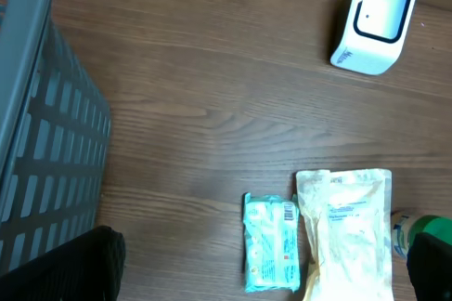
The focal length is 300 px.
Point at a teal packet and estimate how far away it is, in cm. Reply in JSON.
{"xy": [272, 212], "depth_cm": 40.3}
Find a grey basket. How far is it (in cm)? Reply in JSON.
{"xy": [38, 111], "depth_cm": 18.4}
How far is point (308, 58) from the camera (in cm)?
46.9
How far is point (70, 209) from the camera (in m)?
0.264
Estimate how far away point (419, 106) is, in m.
0.490
